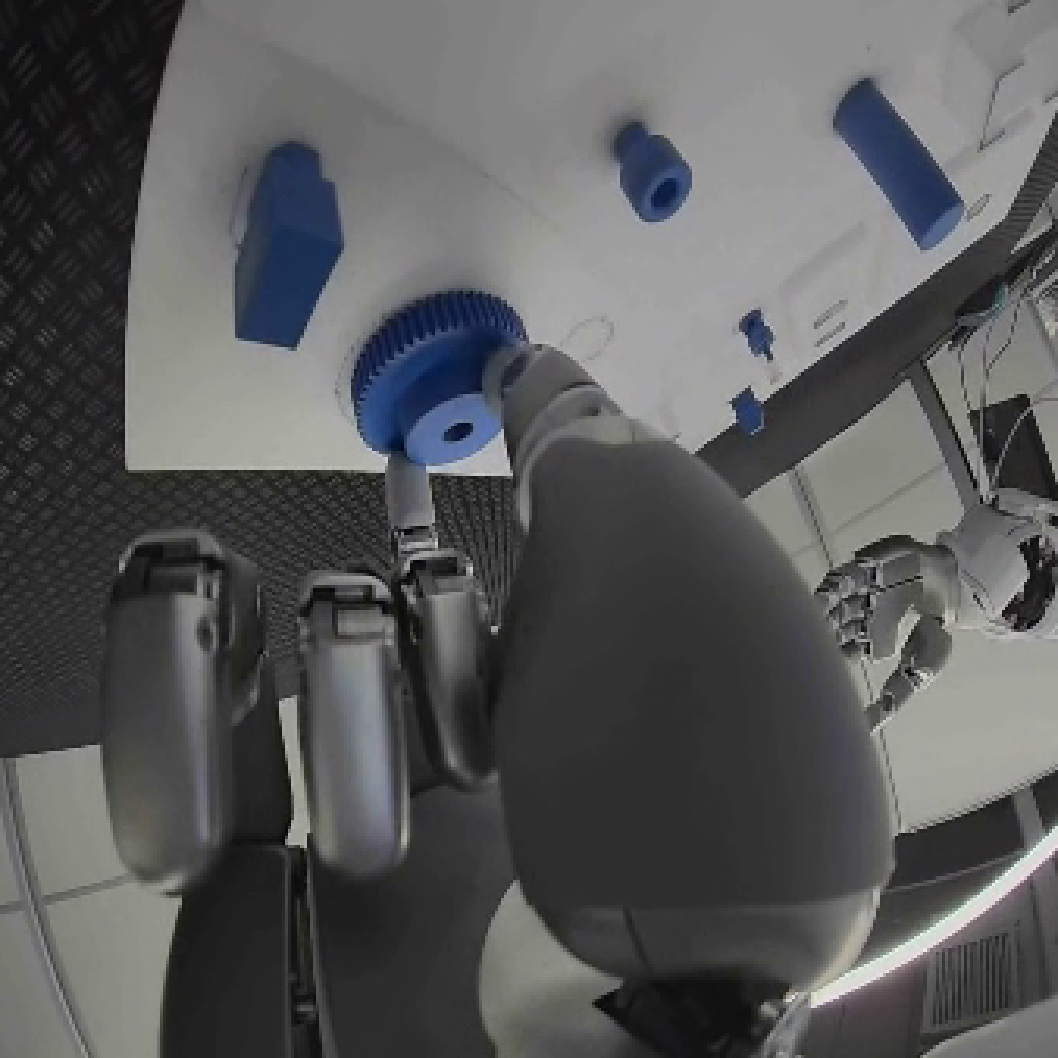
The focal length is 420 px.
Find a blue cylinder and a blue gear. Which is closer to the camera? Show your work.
Blue cylinder: pixel (652, 173), depth: about 7.0 cm
Blue gear: pixel (417, 389), depth: about 11.6 cm
Comparison: 7.0 < 11.6
Closer to the camera: blue cylinder
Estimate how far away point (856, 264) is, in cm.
16.7
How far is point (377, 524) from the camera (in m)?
0.22
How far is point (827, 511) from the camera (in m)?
1.22
